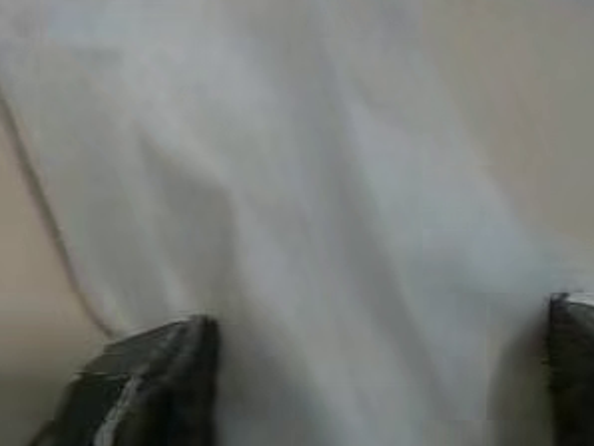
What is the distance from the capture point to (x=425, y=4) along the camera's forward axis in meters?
0.119

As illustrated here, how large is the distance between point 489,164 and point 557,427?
0.124ft

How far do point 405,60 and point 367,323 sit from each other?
4.0 centimetres

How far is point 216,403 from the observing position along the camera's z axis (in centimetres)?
9.3

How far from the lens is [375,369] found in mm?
95

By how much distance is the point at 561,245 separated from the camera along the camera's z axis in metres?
0.109

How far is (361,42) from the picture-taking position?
0.376 feet

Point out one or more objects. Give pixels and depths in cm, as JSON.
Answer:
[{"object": "thin white tissue", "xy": [335, 439], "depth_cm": 8.9}]

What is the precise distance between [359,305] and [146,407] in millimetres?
32

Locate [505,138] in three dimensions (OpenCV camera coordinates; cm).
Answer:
(2.9, -1.2, 11.5)

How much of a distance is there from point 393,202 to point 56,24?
2.00 inches

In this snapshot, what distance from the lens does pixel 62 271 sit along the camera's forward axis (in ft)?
0.333

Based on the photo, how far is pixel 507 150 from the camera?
0.114 meters

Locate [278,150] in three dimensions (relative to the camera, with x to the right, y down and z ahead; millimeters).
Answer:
(-2, -9, 106)

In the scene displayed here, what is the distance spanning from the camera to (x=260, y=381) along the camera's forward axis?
0.094 m
